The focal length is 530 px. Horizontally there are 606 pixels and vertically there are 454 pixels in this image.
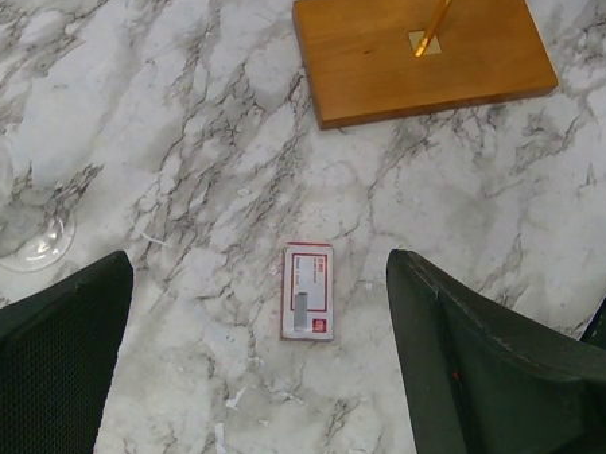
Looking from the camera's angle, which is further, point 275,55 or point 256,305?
point 275,55

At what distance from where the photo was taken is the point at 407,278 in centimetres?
13.0

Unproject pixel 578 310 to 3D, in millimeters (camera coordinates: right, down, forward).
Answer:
(216, 65, 423)

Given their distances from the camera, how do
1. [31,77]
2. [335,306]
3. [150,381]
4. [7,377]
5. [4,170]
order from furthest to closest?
[31,77] > [335,306] > [150,381] > [4,170] > [7,377]

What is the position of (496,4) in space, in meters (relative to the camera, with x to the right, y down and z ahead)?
(0.176, -0.202, 0.472)

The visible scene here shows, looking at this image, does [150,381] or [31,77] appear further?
[31,77]

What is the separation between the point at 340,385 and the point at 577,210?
0.246 meters

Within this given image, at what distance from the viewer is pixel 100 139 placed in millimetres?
423

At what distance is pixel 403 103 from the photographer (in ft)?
1.436

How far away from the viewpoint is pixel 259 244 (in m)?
0.412

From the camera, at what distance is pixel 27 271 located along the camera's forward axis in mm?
390

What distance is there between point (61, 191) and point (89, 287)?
1.084 feet

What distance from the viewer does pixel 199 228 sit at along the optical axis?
412 millimetres

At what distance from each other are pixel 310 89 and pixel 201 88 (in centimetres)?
9.3

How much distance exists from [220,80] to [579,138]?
0.318 m

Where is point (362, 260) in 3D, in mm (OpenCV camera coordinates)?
(46, 26, 417)

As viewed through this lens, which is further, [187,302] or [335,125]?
[335,125]

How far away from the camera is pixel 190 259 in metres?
0.404

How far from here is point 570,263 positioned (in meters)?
0.432

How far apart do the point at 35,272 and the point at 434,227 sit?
1.020ft

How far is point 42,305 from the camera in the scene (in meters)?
0.100

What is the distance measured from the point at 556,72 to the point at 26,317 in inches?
19.87

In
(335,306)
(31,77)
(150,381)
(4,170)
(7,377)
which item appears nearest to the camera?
(7,377)
